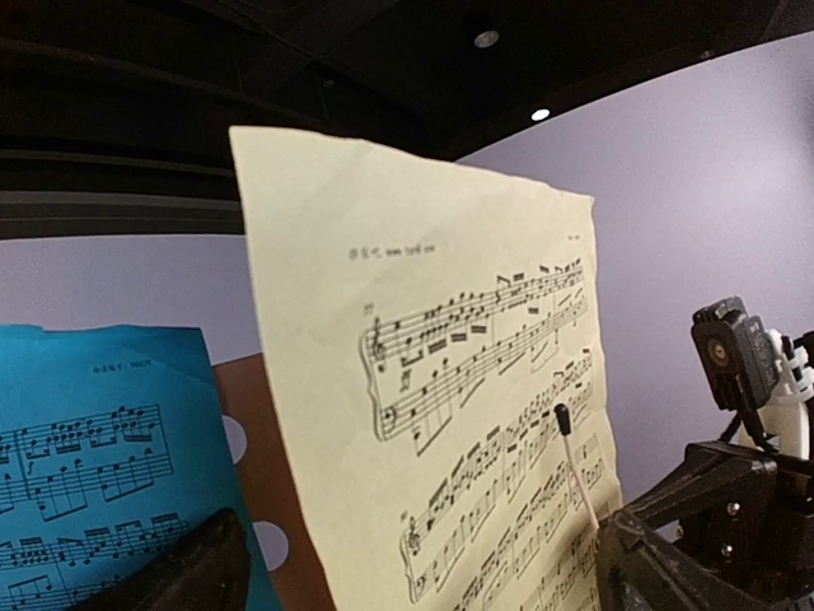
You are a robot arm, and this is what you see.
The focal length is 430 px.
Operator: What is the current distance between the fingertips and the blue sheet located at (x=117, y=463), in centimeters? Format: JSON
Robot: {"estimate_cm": 10.3}
